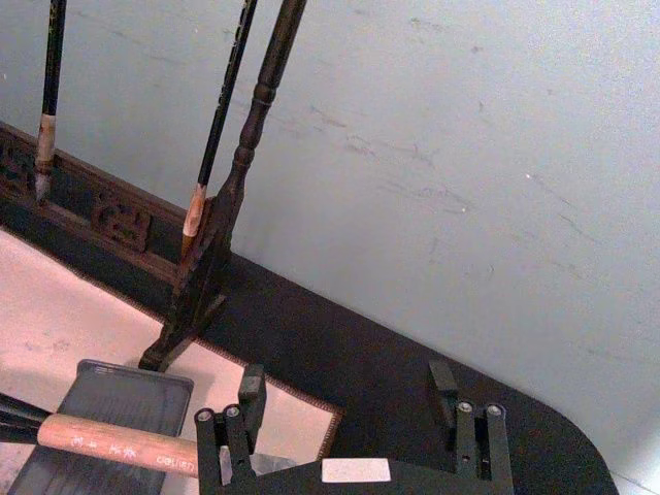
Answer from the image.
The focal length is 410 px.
Find which of the handle @ column 114, row 440 and point column 171, row 218 lies farther from the camera.
Answer: point column 171, row 218
What's the depth to point column 415, row 149 in inches? Just the number.
Answer: 15.3
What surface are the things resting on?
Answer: A dark table, partly covered by a pale mat
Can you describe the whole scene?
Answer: A dark table stands against a pale, scuffed wall, with a light mat covering part of it on the left. A dark carved wooden stand holds hanging brushes, and in front of it are a dark grey tray and an object with a light wooden handle. The two black fingers of a gripper reach in from the bottom of the view, with nothing visibly held between them.
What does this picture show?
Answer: A robot gripper is over a dark table where brushes hang from a carved wooden stand, with a dark tray and a wooden-handled object lying nearby.
